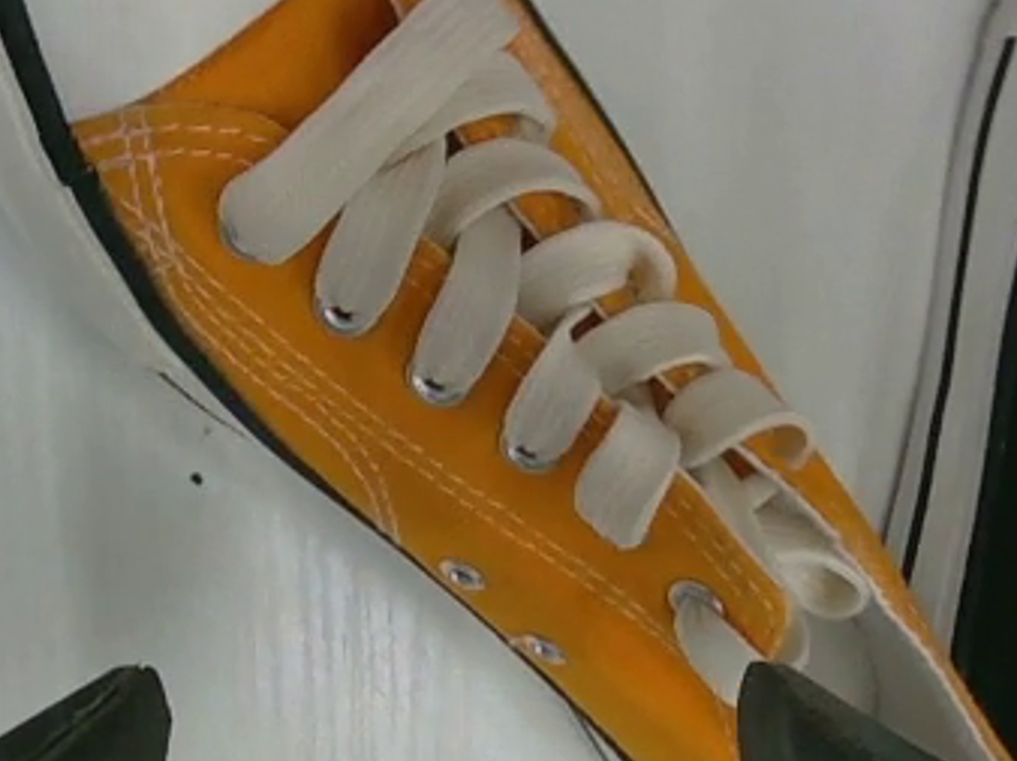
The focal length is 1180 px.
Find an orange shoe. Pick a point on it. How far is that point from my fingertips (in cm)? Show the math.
Where the fingertips would meet: pixel (447, 698), depth ≈ 14.9 cm
Orange shoe: pixel (248, 79), depth ≈ 15.5 cm
Forward = object depth - fingertip depth = 15.5 - 14.9 = 0.6 cm
Right of the fingertips ≈ -2.6 cm
Down from the fingertips ≈ -8.1 cm
Distance = sqrt(forward^2 + right^2 + down^2) = sqrt(0.6^2 + (-2.6)^2 + (-8.1)^2) = 8.5 cm
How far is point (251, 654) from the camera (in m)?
0.218
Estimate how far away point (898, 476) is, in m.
0.281
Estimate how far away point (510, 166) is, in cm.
16.5
